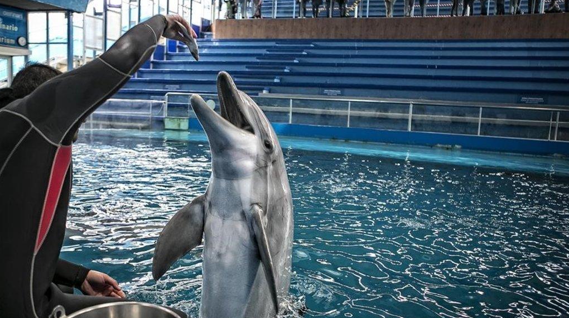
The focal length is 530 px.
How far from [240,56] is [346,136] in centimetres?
730

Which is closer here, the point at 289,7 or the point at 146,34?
the point at 146,34

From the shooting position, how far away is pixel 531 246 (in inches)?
173

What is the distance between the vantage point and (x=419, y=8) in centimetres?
1792

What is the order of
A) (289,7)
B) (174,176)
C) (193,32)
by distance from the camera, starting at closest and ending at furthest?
1. (193,32)
2. (174,176)
3. (289,7)

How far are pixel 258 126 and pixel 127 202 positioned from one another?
138 inches

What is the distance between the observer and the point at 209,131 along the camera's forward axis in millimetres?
2046

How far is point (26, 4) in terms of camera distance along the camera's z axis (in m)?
14.9

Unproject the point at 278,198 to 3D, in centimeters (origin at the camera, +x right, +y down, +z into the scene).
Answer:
(-3, 18, 234)

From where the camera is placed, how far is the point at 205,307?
237cm

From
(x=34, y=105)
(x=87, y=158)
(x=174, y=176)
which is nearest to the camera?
(x=34, y=105)

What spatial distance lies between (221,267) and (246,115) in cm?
67

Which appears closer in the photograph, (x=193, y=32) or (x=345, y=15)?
(x=193, y=32)

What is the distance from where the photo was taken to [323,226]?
4838 millimetres

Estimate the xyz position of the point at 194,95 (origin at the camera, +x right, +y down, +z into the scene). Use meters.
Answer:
(-0.34, -0.24, 1.95)

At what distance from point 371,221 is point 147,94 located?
44.1 ft

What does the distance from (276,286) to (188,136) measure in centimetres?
1057

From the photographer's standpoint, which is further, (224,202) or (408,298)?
(408,298)

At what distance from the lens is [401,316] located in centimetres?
292

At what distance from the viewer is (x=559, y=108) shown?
12152 mm

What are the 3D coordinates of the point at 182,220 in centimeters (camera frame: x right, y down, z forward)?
(-44, 26, 224)

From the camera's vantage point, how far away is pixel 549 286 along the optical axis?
3478mm

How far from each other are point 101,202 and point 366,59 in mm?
13741
